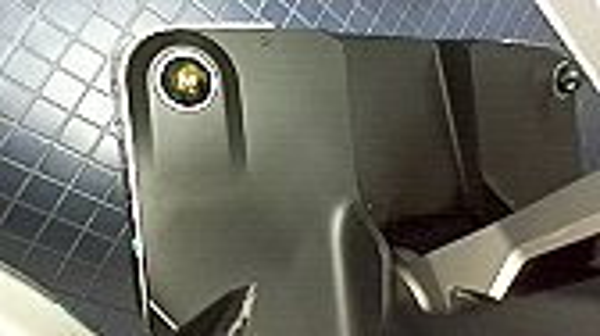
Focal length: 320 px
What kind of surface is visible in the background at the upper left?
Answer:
Bluish-grey tiles with pale grid lines
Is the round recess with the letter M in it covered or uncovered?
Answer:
Uncovered
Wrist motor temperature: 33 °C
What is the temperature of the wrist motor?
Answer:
33 °C
How far is the dark tiled floor seen at 55,134 from where the picture was taken? Give it in centimetres. Number only.
Answer:
48.6
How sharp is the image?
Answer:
Blurry and low resolution
What distance separates the spot at pixel 87,33 from the dark tiled floor seen at 55,134? Give it in centimetres. Number only.
Answer:
16.2
